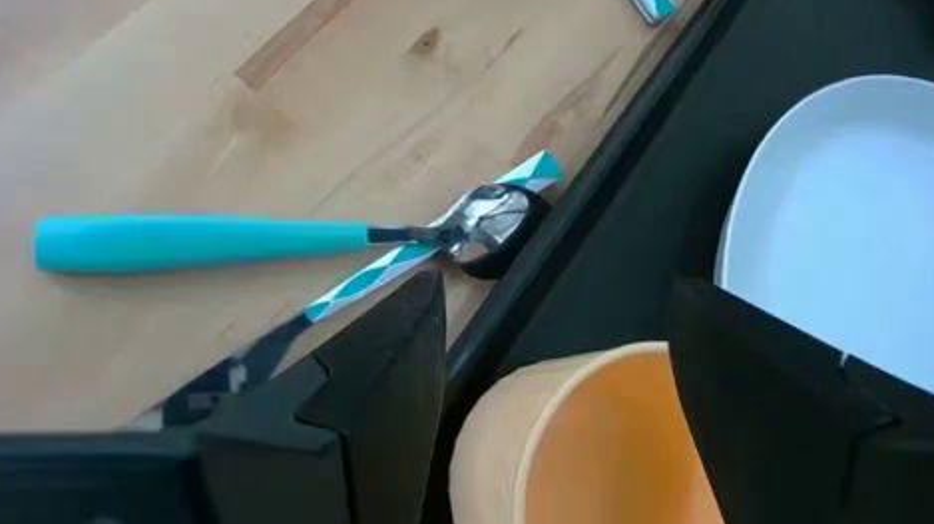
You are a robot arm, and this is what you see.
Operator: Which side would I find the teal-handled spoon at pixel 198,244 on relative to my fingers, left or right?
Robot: Left
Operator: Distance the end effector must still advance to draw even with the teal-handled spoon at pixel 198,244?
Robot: 111 millimeters
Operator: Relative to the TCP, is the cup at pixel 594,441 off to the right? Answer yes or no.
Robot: Yes
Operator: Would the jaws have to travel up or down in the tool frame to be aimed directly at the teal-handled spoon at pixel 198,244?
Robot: Down
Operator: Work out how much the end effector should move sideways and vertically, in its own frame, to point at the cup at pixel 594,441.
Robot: Right 25 millimeters, then down 116 millimeters
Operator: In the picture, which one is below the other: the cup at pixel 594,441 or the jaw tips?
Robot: The cup at pixel 594,441
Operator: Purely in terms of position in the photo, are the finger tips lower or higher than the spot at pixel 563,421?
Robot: Higher
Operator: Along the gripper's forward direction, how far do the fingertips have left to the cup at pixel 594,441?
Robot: 98 millimeters
